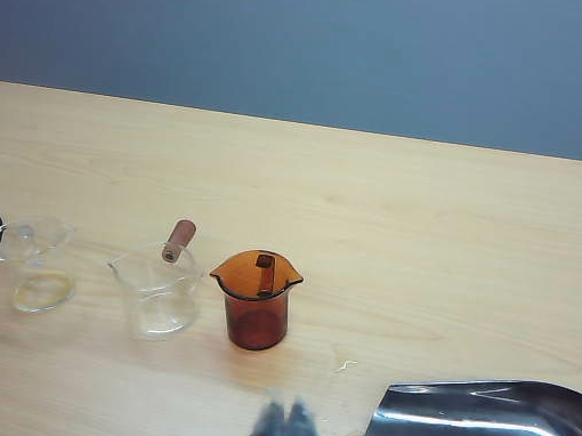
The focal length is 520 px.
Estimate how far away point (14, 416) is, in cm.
36.1
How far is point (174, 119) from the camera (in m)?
0.77
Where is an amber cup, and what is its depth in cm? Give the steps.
Location: (257, 279)
Opposite edges: (249, 251), (276, 343)
Span in pixels = √((276 − 249)² + (343 − 251)²) = 96 px
Physical span ≈ 7.8 cm
Depth = focal length × physical span / span in pixels = 520 × 7.8 / 96 = 42.2 cm
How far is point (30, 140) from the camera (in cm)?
68.8
